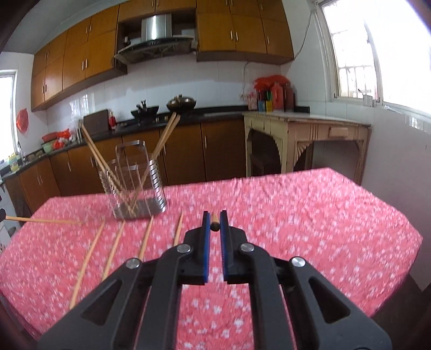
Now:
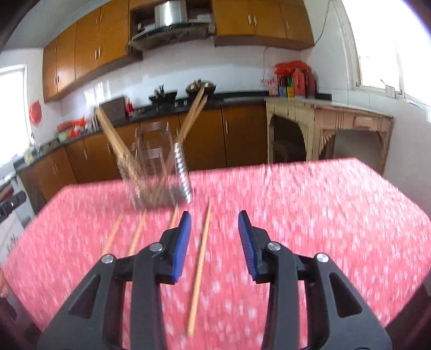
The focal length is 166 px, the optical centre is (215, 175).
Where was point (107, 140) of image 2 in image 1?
[90, 153]
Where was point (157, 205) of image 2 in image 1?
[135, 215]
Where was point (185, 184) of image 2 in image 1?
[160, 198]
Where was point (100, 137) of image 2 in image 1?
[83, 149]
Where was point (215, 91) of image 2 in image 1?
[196, 107]
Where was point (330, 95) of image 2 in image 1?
[308, 107]
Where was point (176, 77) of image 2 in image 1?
[159, 92]
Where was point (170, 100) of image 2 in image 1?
[152, 114]
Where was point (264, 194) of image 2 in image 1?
[233, 204]
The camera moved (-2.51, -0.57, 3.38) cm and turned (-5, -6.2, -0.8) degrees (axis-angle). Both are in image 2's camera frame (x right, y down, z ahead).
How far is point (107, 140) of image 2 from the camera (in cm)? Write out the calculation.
In image 1: (90, 153)
Lens distortion: too large to triangulate
Depth: about 137.9 cm
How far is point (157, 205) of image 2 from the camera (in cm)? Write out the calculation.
In image 1: (135, 215)
Lens distortion: too large to triangulate
Depth: about 34.3 cm
